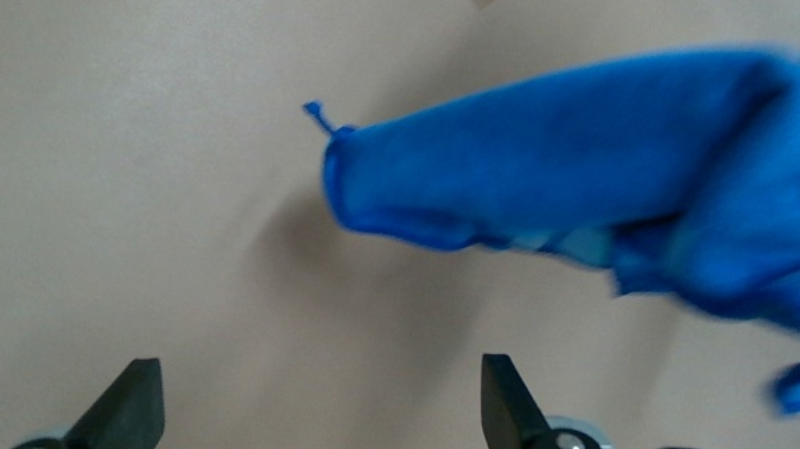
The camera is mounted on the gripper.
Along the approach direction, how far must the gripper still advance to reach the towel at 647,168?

5.8 cm

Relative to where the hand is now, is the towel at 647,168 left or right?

right

